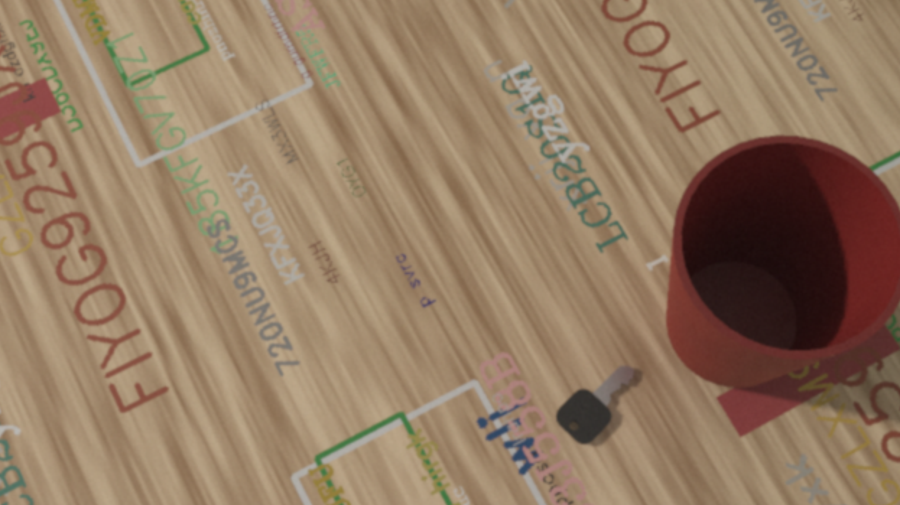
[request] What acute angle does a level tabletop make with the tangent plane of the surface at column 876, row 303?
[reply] about 82°
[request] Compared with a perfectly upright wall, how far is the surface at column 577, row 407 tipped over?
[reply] about 90°
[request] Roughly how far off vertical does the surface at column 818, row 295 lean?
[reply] about 8°
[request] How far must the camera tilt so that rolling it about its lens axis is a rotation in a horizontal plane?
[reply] about 20°
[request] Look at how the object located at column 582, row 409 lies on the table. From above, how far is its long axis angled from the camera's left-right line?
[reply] about 44°
